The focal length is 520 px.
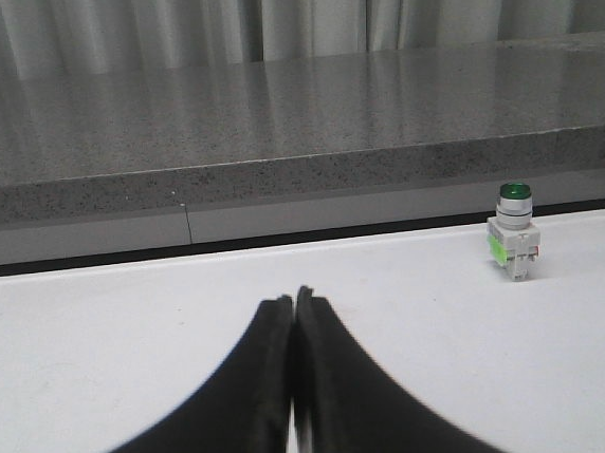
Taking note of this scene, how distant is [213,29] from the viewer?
104.8cm

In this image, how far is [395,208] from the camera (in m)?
0.54

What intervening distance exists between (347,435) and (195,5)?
109.3 centimetres

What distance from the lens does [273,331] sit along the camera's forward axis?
10.4 centimetres

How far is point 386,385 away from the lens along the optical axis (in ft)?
0.27

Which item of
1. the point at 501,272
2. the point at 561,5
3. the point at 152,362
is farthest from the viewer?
the point at 561,5

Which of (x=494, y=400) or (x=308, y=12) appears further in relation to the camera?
(x=308, y=12)

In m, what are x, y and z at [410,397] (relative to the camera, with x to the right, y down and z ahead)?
(0.016, 0.025, 0.078)

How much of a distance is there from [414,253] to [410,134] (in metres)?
0.12

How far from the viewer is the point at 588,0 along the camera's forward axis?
1126 mm

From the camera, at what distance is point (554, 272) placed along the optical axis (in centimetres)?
46.4

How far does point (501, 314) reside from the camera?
1.371 feet

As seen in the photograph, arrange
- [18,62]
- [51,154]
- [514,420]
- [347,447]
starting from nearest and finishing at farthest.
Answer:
[347,447] → [514,420] → [51,154] → [18,62]

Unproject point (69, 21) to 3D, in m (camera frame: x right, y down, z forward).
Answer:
(-0.463, -0.408, 1.019)

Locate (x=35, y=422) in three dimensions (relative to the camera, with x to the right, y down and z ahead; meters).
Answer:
(-0.177, 0.130, 0.347)

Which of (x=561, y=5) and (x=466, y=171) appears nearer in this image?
(x=466, y=171)

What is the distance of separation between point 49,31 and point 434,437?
1178mm

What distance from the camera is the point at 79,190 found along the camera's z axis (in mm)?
490

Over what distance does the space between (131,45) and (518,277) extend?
0.91 metres

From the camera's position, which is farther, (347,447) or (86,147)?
(86,147)

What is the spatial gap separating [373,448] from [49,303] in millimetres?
476

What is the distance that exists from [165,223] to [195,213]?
0.106 feet

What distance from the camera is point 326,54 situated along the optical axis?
1074mm
